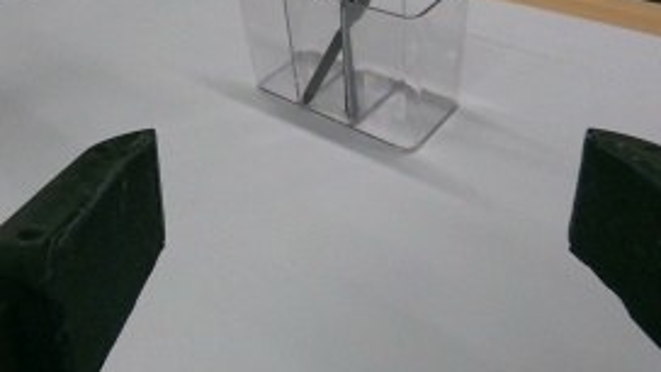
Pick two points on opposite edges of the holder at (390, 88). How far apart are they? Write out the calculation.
Actual size ≈ 13.2 cm
Edges: (244, 13), (462, 50)
Size in the image = √((462 − 244)² + (50 − 13)²) = 221 px
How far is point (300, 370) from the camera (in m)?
0.21
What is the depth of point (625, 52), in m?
0.36
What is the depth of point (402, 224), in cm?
26.0
